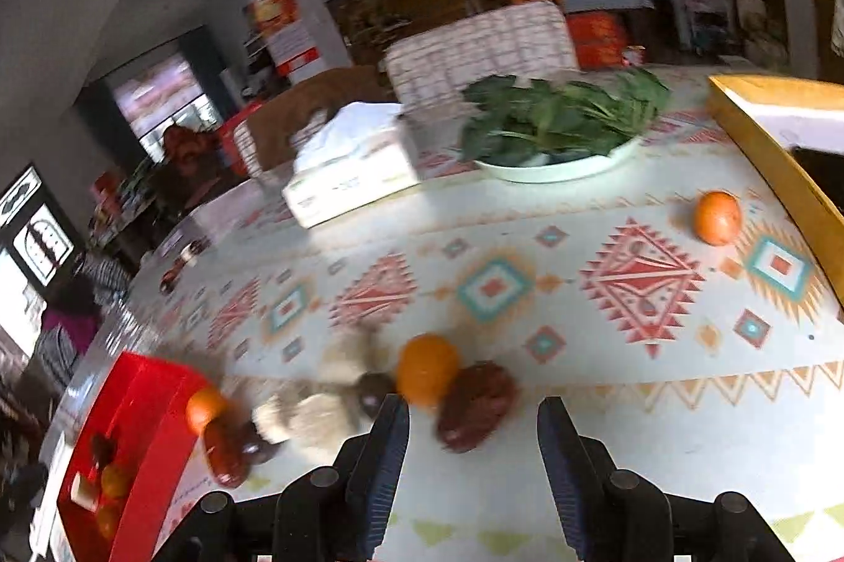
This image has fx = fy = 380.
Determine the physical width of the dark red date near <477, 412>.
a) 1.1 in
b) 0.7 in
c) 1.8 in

a

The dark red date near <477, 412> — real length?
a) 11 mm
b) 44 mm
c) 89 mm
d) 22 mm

b

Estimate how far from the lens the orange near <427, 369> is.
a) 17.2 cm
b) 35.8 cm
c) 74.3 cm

a

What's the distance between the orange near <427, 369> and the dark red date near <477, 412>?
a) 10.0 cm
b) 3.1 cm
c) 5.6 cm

b

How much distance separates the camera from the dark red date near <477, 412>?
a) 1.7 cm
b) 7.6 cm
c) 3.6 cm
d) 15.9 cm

d

